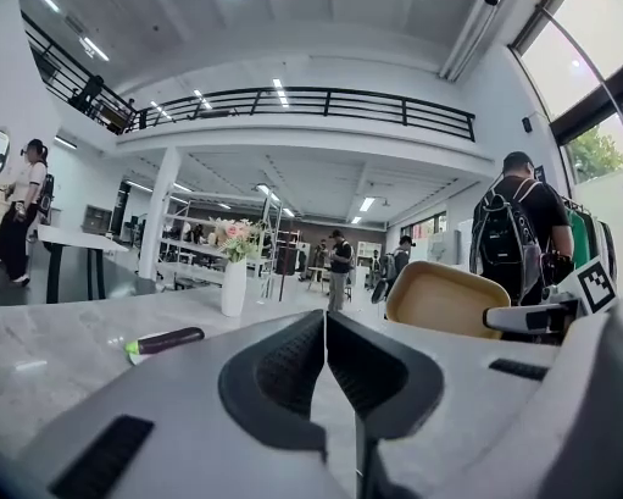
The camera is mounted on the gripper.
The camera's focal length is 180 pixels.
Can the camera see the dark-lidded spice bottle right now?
No

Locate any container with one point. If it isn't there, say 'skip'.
x=446, y=298

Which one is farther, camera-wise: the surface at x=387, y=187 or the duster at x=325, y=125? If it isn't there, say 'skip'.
skip

